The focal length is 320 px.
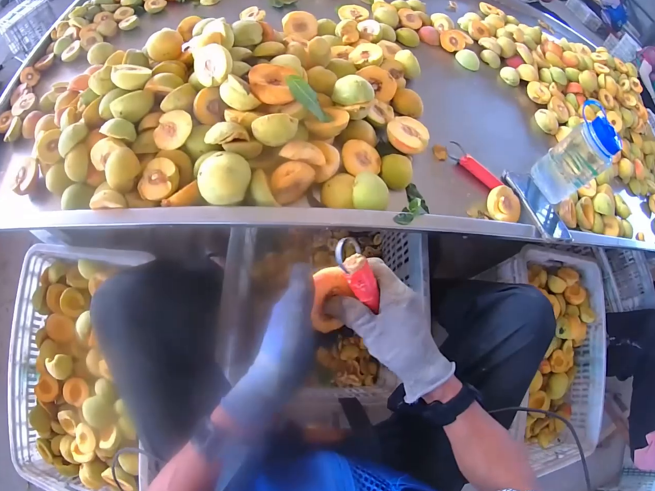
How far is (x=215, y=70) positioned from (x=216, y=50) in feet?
0.095

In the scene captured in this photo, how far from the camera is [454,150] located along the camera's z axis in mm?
531

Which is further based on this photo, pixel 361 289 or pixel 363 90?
pixel 363 90

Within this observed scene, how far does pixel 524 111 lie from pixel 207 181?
2.318 ft

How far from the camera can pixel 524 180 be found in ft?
1.675

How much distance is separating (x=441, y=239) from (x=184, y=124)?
0.659m

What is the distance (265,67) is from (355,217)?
0.778ft

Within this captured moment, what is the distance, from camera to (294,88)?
0.366m

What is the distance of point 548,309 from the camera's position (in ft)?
1.169

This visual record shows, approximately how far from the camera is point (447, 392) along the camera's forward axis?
28.0 centimetres

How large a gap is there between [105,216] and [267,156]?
23.3 cm

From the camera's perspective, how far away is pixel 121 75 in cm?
32.7

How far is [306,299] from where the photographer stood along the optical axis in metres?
0.286

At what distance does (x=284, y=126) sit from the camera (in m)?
0.360

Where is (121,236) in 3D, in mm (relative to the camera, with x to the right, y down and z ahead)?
(-386, -23, 511)

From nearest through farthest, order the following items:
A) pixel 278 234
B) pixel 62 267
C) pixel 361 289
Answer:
pixel 361 289 < pixel 62 267 < pixel 278 234

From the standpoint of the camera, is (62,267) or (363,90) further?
(62,267)

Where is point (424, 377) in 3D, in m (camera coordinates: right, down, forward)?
(0.097, 0.127, 0.286)

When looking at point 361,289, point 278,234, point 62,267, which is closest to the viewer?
point 361,289

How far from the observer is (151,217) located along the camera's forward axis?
348 mm

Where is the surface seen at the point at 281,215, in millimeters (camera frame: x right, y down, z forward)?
(-54, -36, 370)

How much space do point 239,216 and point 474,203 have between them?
1.203 feet

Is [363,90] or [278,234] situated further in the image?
[278,234]
